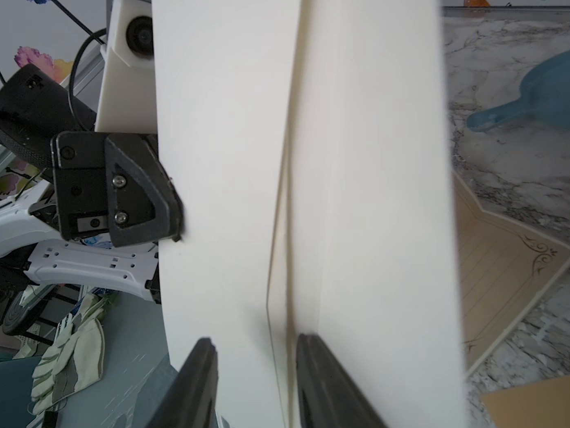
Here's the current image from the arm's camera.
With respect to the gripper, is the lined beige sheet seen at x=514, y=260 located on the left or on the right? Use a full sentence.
Horizontally, the lined beige sheet seen at x=514, y=260 is offset from the gripper to the right.
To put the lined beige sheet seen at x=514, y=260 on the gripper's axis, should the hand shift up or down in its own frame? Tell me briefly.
It's down in the gripper's frame.
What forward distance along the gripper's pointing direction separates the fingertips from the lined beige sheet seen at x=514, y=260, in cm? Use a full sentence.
The forward distance from the fingertips along the tool axis to the lined beige sheet seen at x=514, y=260 is 19.3 cm.
